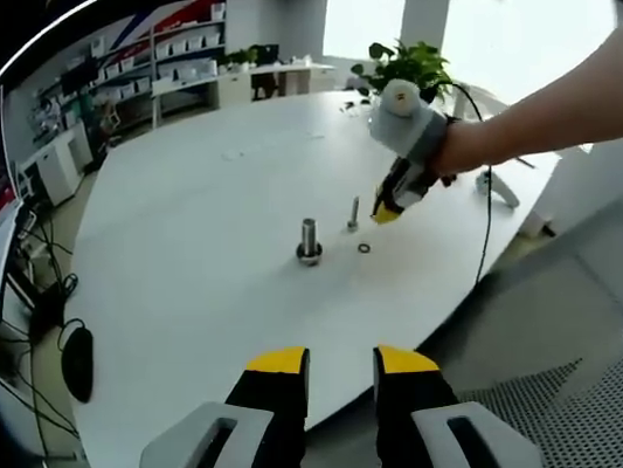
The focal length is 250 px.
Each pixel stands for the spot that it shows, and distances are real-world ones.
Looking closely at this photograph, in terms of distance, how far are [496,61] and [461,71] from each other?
484mm

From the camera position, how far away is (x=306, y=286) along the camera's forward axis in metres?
0.33

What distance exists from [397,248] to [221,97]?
3.05 meters

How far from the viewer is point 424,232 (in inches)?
15.82

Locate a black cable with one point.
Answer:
(489,227)

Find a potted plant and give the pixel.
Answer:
[408,67]

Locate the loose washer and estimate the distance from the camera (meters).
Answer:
[364, 247], 0.377 meters

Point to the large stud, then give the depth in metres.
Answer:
(310,240), 0.328 metres

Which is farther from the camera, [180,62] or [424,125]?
[180,62]

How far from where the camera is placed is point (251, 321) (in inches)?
11.31

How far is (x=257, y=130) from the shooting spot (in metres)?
0.77

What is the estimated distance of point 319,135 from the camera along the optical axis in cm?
72.3

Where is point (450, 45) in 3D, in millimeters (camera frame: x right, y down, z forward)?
(1539, -2239, 1924)

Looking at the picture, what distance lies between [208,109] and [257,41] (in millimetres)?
1927

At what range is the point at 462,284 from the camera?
31.7cm

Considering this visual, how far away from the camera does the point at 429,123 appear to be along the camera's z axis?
0.697ft

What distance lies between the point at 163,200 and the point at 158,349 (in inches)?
13.56

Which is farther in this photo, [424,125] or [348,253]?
[348,253]

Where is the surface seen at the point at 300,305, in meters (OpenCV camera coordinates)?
(-0.014, 0.090, 0.304)

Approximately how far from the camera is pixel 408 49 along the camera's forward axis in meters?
0.77

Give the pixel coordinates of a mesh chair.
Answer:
(586, 338)

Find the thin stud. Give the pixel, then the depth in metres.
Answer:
(354, 213), 0.390 metres

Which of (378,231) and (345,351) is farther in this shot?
(378,231)
